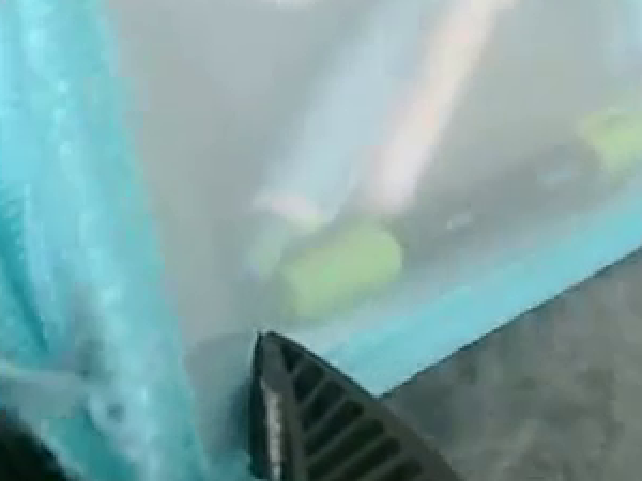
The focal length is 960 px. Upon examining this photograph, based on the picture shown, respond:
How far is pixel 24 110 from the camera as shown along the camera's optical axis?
0.107m

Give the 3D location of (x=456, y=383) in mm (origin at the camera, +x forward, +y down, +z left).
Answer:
(231, 34, -32)

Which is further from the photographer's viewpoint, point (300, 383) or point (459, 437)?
point (459, 437)

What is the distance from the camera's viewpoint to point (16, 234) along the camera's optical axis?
0.113 metres

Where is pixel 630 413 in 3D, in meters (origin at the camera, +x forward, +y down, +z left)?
(0.240, 0.042, -0.075)

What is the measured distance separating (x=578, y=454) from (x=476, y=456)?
0.026m

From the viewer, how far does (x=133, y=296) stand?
113mm

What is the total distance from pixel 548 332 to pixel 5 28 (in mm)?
168

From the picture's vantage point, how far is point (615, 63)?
0.238 m

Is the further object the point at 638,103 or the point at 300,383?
the point at 638,103

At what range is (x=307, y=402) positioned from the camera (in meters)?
0.120

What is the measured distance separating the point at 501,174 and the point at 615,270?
0.048m

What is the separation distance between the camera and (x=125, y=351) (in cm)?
11.2

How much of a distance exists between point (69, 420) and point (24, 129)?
0.113 feet

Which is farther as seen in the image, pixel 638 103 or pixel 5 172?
pixel 638 103

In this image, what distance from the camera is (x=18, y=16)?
10.4 centimetres

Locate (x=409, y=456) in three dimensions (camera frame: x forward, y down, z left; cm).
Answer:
(10.8, 2.4, -1.0)

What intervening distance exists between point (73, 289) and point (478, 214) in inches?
4.75

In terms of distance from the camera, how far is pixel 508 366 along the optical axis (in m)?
0.235

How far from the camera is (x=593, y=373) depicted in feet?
0.786
